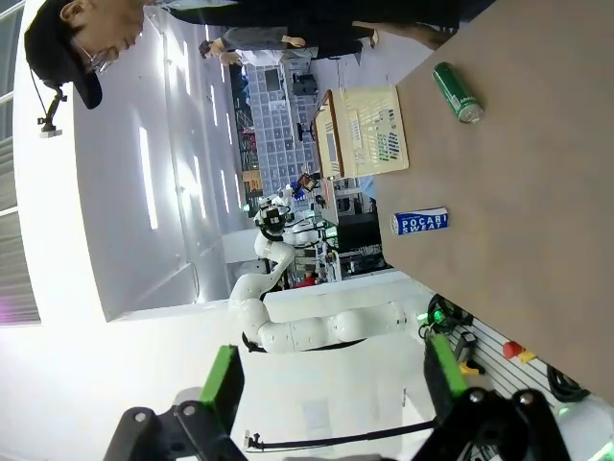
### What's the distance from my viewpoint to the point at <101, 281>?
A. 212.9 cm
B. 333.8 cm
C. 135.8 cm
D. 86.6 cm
A

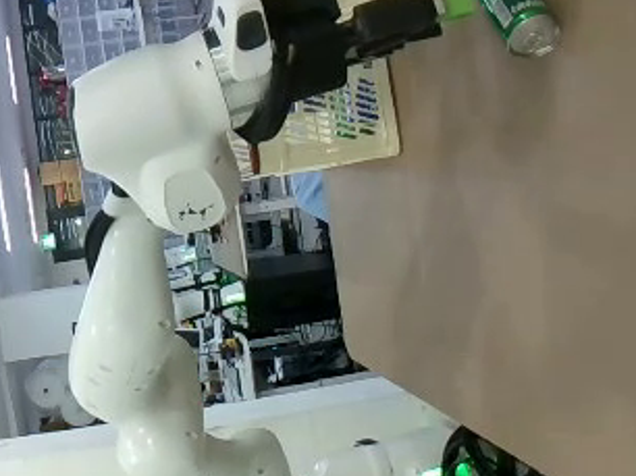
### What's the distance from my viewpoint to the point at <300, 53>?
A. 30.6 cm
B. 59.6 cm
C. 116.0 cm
B

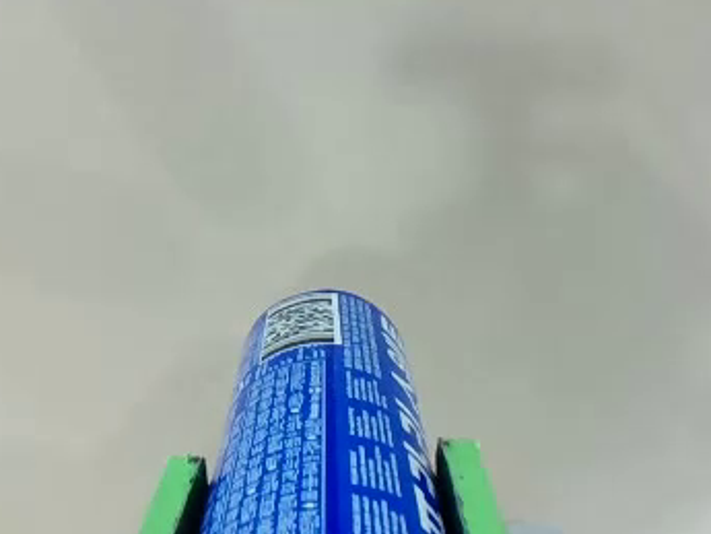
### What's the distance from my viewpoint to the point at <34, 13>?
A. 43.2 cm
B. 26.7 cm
B

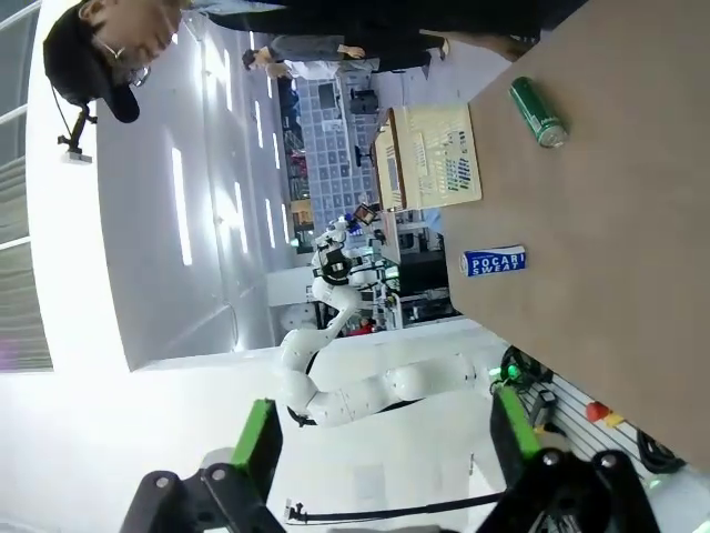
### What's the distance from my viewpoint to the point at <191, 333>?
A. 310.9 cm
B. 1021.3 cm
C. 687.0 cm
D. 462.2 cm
A

